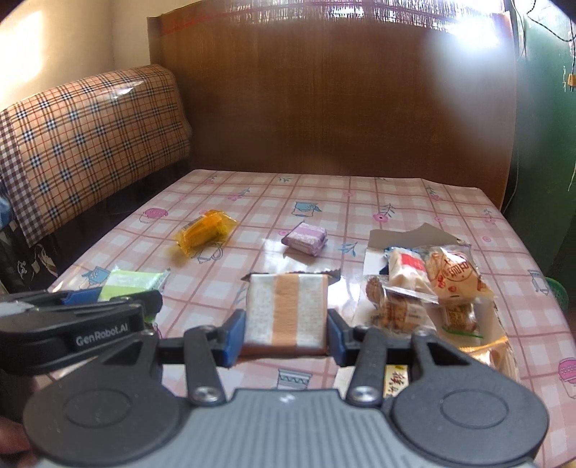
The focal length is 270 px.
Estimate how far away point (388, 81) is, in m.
0.862
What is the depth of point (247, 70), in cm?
97.8
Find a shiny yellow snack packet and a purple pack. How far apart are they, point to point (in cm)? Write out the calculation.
Shiny yellow snack packet: pixel (215, 225), depth: about 43.1 cm
Purple pack: pixel (309, 239), depth: about 39.4 cm
Offset across the image: about 15.4 cm
Depth offset = 43.1 - 39.4 = 3.7 cm
Total distance = sqrt(offset across the image^2 + depth offset^2) = sqrt(15.4^2 + 3.7^2) = 15.8 cm
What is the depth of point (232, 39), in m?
0.907
